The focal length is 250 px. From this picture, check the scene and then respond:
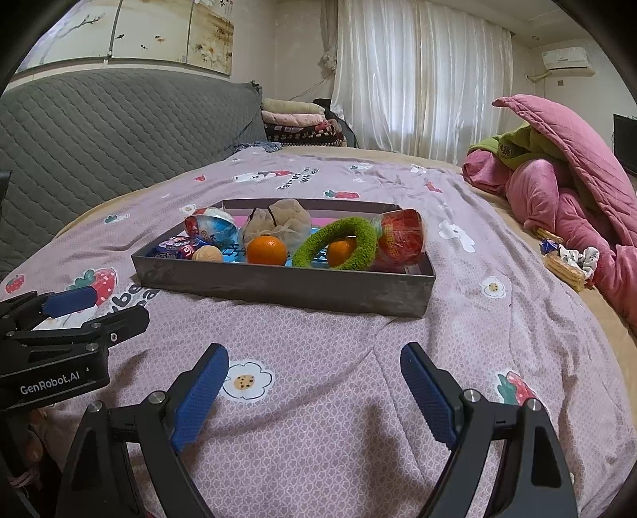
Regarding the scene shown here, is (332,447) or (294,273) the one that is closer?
(332,447)

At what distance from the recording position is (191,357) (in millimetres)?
154

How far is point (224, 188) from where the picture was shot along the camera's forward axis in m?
0.543

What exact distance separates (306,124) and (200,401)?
2034 millimetres

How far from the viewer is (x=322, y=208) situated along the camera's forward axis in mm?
381

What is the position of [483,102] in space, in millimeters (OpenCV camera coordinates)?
(1930, -2042, 1759)

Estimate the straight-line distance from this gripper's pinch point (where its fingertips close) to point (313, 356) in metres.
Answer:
0.035

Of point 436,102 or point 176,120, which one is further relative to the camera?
point 436,102

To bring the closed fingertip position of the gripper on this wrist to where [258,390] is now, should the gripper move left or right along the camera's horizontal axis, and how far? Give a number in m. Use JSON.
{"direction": "left", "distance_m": 0.037}

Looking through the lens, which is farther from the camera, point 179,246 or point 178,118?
point 178,118

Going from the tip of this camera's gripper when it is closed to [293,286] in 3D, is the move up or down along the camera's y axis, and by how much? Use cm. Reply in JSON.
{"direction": "up", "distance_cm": 3.0}

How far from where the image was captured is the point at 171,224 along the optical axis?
365 mm

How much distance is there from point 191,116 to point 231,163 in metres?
0.472

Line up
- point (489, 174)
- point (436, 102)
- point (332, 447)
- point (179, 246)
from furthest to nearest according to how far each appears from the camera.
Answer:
point (436, 102), point (489, 174), point (179, 246), point (332, 447)

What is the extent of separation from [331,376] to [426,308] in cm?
10.3

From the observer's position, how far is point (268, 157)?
0.936m

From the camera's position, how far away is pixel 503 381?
0.381ft

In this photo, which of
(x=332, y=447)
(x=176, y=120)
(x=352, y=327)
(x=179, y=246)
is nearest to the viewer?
(x=332, y=447)

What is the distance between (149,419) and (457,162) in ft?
10.388

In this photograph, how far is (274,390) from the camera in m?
0.139

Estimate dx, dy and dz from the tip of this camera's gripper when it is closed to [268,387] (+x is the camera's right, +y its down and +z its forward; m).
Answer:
(-0.031, 0.031, 0.011)

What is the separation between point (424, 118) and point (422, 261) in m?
2.792

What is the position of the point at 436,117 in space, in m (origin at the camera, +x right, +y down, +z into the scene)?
(1.343, -1.793, 2.044)

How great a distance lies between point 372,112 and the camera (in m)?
2.194

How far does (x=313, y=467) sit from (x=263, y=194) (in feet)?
1.676

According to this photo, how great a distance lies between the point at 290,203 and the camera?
0.271 meters

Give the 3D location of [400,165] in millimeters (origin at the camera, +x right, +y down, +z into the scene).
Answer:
(322, -432, 824)
